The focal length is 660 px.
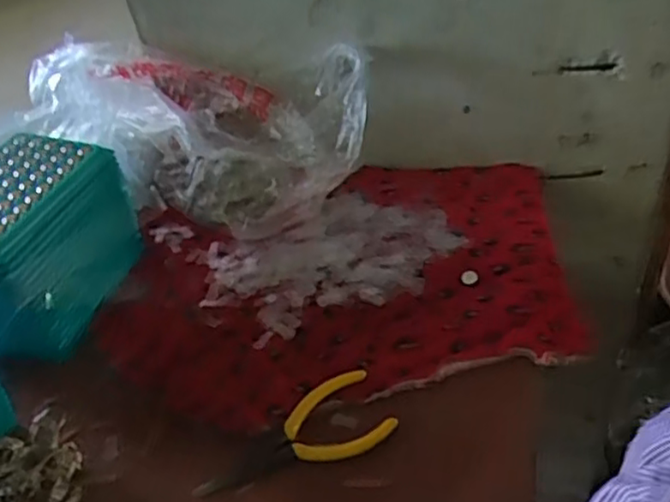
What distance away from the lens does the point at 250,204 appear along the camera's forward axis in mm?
555

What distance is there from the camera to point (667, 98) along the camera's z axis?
527 millimetres

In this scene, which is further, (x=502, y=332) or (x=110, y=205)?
(x=110, y=205)

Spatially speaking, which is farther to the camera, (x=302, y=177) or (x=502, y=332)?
(x=302, y=177)

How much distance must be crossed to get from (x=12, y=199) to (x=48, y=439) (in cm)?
16.9

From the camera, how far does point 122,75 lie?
0.575 m

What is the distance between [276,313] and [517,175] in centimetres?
25.3

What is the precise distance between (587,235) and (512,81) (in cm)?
16.1

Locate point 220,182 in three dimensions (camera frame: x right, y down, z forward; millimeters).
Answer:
(-96, -58, 554)

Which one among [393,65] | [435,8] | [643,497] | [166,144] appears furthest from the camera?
[166,144]

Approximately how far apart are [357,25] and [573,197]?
0.243 metres

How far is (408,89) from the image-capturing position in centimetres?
54.7

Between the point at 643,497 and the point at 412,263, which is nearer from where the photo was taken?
the point at 643,497

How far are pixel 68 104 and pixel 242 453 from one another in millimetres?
348

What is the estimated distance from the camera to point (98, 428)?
43.3 centimetres

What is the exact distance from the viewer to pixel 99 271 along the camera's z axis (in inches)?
19.38

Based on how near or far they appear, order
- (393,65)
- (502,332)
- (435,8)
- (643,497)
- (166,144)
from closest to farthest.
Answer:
1. (643,497)
2. (502,332)
3. (435,8)
4. (393,65)
5. (166,144)

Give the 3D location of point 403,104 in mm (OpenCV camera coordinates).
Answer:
(58, -124, 559)

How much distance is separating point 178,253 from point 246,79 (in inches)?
6.43

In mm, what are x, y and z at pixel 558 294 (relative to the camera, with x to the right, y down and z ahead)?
(157, 30, 465)

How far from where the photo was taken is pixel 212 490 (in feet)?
1.262

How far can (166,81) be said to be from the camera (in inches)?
23.69

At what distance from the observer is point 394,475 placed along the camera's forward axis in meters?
0.382
